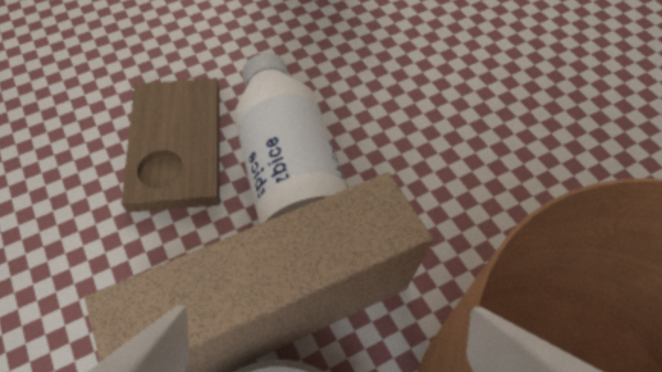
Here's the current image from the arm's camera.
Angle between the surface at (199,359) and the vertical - 0 degrees
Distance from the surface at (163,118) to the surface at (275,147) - 10 cm
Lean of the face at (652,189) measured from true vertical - 3 degrees
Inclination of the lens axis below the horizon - 58 degrees
